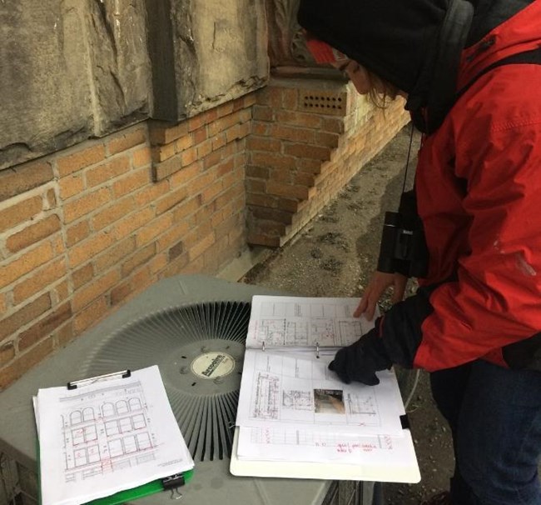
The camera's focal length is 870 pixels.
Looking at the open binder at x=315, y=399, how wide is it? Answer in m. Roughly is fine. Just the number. 0.3
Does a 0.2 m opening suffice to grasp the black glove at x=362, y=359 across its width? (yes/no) yes
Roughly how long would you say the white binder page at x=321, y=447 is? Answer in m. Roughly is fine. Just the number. 0.3
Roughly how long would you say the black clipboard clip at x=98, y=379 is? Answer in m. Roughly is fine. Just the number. 0.1
